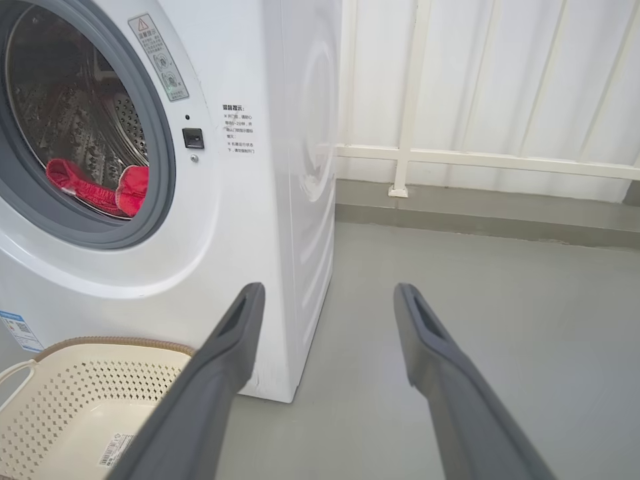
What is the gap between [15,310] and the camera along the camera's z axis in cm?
54.1

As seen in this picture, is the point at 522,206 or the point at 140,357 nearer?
the point at 140,357

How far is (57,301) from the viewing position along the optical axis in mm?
503

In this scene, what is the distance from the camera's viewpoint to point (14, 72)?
1.359 ft

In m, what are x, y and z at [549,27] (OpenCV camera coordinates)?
(0.590, -0.548, 0.816)

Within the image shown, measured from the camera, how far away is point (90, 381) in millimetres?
525

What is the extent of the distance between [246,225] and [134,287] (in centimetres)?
23.7

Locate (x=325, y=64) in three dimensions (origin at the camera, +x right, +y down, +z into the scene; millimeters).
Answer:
(7, -241, 445)

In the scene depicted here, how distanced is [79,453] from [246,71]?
0.584 meters

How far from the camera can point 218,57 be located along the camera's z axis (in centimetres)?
27.7

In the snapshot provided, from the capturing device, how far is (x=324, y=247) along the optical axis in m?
0.623

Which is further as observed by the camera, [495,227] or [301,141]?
[495,227]

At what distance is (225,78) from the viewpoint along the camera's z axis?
0.934 ft

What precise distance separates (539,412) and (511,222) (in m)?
0.580

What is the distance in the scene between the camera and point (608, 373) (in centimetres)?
58.1

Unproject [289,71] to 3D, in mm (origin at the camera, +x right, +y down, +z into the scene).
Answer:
(-31, -170, 327)

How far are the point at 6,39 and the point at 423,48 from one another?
2.722 feet

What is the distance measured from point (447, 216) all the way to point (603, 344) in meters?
0.478

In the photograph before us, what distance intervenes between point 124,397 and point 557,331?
83.4cm

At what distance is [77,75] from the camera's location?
0.554 metres

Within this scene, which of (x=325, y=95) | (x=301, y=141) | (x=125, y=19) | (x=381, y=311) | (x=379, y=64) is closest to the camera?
(x=125, y=19)

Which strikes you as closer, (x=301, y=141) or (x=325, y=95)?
(x=301, y=141)

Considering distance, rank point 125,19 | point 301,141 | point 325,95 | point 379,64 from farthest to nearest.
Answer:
point 379,64, point 325,95, point 301,141, point 125,19
